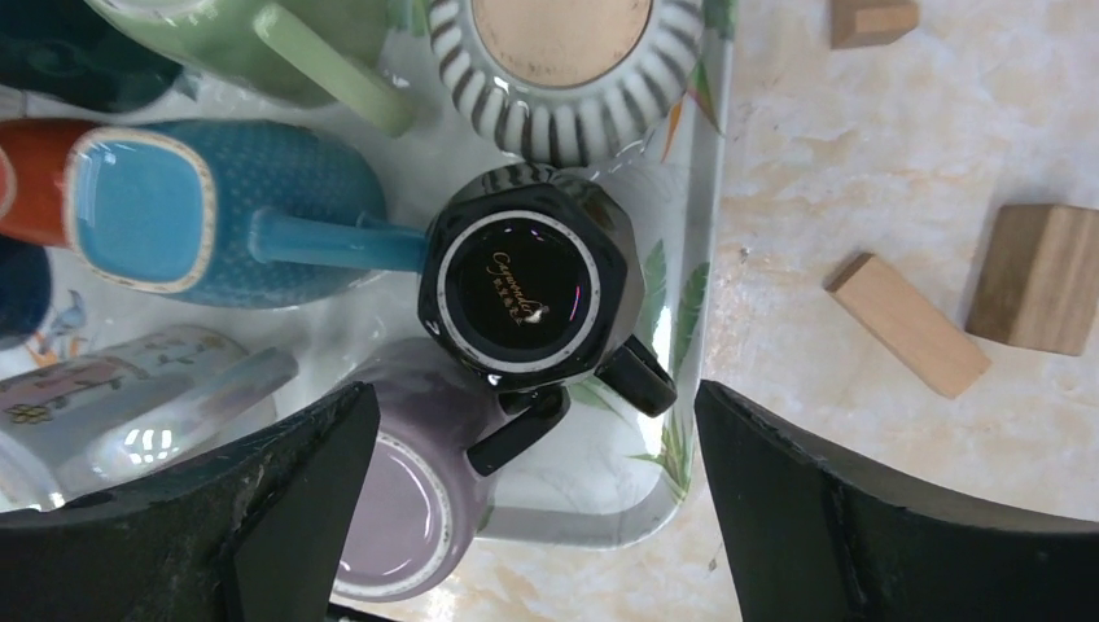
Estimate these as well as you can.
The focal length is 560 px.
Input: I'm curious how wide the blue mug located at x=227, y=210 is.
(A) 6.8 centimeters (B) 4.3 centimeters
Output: (A) 6.8 centimeters
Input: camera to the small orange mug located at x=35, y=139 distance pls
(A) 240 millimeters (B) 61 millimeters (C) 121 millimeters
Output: (A) 240 millimeters
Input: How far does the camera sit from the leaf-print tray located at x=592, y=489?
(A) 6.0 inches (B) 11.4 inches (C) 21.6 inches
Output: (B) 11.4 inches
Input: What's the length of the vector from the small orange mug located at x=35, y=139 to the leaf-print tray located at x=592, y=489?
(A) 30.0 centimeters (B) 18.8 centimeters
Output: (A) 30.0 centimeters
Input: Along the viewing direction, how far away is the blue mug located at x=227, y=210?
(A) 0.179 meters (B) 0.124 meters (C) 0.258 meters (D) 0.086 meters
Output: (A) 0.179 meters
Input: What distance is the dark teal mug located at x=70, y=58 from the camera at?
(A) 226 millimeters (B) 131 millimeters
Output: (A) 226 millimeters
